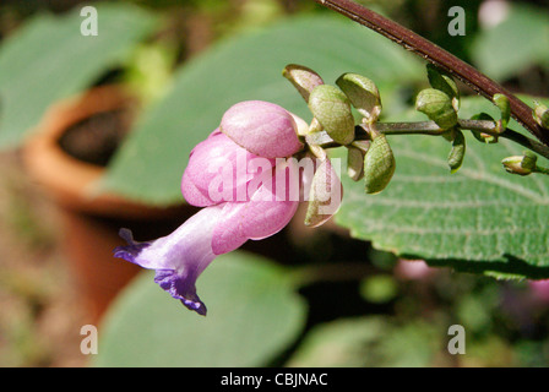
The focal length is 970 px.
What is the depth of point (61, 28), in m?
0.437
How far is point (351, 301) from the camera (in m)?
0.469
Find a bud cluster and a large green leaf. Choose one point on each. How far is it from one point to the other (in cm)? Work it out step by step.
Bud cluster: at (344, 123), depth ≈ 16.2 cm
Large green leaf: at (245, 81), depth ≈ 31.4 cm
Gap across the image ≈ 3.3 cm
Depth gap = 31.4 − 16.2 = 15.2 cm
Straight-line distance = √(gap across the image² + depth gap²) = √(3.3² + 15.2²) = 15.6 cm
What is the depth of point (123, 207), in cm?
41.8
